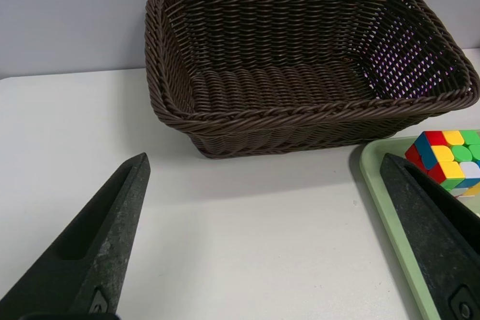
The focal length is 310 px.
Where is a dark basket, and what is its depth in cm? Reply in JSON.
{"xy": [307, 77], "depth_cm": 40.4}
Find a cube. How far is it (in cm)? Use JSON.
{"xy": [454, 161], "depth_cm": 28.2}
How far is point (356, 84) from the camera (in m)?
0.399
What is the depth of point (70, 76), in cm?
40.6
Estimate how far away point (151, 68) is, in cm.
26.7
